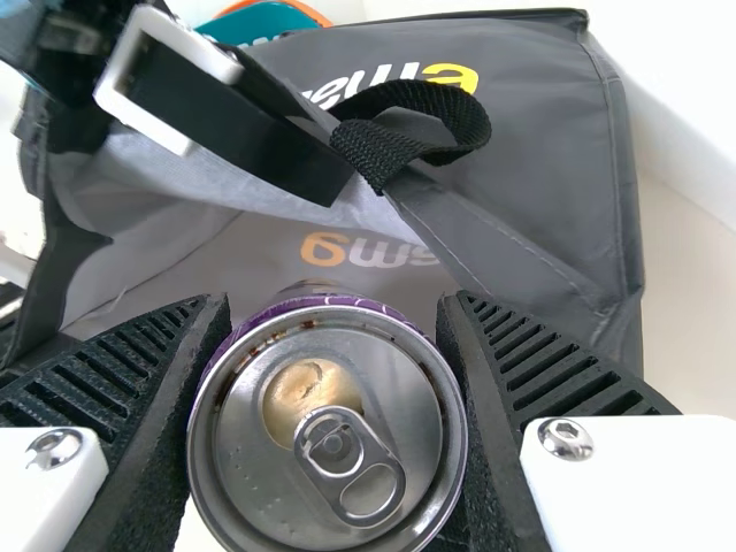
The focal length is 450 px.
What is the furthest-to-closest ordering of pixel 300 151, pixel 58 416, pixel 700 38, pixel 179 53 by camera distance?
pixel 700 38 > pixel 300 151 > pixel 179 53 > pixel 58 416

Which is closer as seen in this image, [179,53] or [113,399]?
[113,399]

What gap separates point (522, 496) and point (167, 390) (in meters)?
0.061

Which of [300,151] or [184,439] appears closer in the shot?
[184,439]

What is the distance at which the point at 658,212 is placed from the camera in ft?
1.260

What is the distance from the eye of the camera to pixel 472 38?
1.015 ft

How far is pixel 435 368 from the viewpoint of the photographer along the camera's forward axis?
9.1 centimetres

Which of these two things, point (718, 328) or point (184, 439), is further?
point (718, 328)

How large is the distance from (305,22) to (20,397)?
716 mm

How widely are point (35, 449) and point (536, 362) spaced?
8.2cm

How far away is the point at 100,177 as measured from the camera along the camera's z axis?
19.8 centimetres

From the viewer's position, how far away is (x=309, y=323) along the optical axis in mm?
90

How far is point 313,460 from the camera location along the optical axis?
0.084 meters

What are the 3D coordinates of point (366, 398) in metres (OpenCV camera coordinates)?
(-0.001, 0.024, 0.089)

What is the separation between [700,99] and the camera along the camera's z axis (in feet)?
1.048

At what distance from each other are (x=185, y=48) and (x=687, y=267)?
381 mm

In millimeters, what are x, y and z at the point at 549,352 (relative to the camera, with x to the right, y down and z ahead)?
(35, 15, 87)

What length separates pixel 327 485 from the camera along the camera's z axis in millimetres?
84

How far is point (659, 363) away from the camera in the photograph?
0.323m

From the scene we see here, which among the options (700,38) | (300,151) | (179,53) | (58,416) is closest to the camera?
(58,416)

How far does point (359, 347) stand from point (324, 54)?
313mm

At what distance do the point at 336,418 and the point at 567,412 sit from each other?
0.132 feet

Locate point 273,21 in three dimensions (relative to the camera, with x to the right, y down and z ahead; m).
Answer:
(-0.146, -0.387, 0.683)
